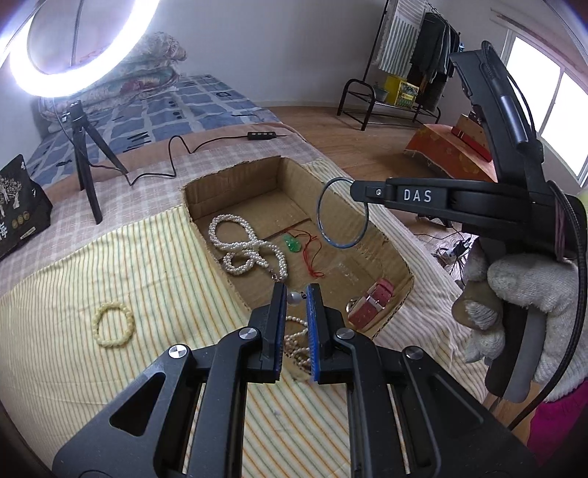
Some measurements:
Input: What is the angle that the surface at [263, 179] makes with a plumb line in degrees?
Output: 12
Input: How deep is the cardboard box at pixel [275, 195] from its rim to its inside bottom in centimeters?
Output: 5.5
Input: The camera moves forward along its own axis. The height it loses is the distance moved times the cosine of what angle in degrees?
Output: 41
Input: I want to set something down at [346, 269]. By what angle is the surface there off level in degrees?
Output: 1
